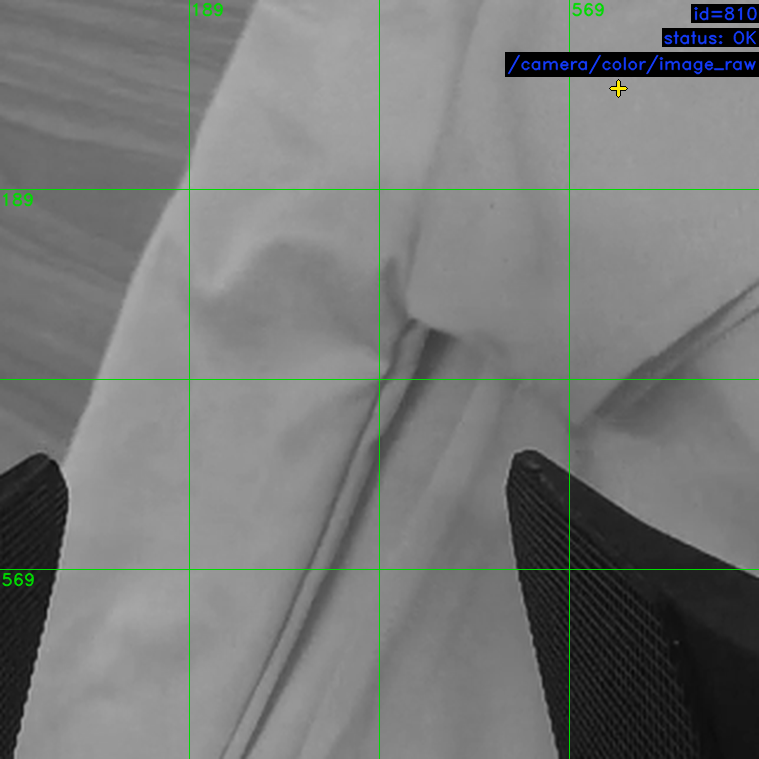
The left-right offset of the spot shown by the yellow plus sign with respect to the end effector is 86 mm to the right.
